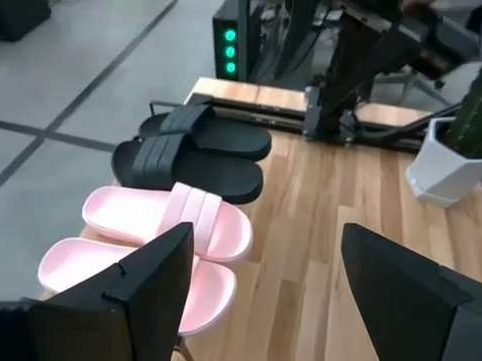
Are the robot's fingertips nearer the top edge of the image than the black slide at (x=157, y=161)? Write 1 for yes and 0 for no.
0.
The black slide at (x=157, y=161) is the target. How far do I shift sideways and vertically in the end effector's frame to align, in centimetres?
14.7 cm left; 8.5 cm down.
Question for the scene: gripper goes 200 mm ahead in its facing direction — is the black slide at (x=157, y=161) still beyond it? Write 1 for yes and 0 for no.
1
